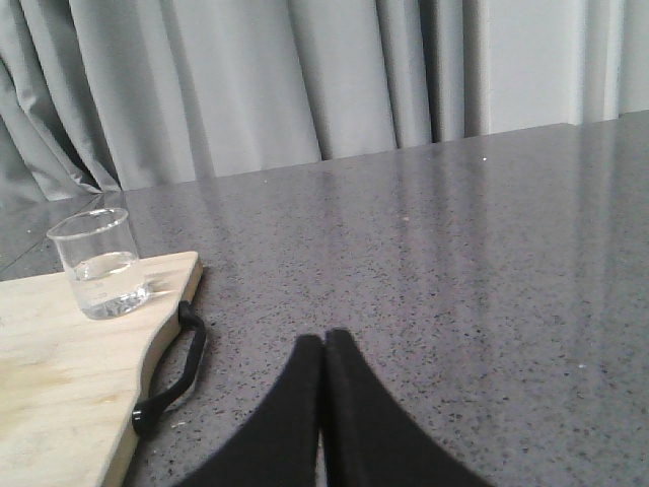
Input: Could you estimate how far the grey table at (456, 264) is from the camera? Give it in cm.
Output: ~36.1 centimetres
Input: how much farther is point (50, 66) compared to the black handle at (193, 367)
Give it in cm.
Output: ~36.7 centimetres
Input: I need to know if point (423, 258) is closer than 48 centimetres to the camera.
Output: yes
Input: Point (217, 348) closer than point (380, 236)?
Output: yes
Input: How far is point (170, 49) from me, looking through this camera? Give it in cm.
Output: ~68.7 centimetres
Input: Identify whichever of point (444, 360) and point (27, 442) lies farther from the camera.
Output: point (444, 360)
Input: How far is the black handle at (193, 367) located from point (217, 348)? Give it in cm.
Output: ~3.2 centimetres
